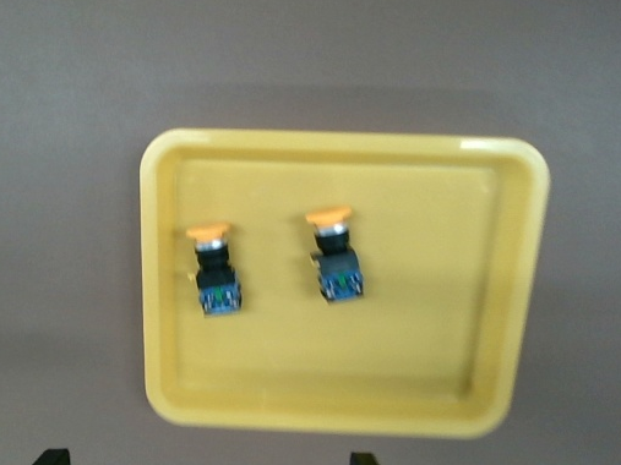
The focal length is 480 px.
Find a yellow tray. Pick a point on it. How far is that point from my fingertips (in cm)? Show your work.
Where the fingertips would meet: pixel (215, 464), depth ≈ 16.4 cm
Yellow tray: pixel (413, 357), depth ≈ 45.4 cm
Ahead = object depth - fingertip depth = 45.4 - 16.4 = 29.0 cm
Right of the fingertips ≈ 17.1 cm
Down from the fingertips ≈ 0.4 cm
Total distance = √(ahead² + right² + down²) = √(29.0² + 17.1² + 0.4²) = 33.7 cm
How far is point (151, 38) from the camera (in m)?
0.39
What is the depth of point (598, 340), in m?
0.44
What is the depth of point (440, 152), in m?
0.39
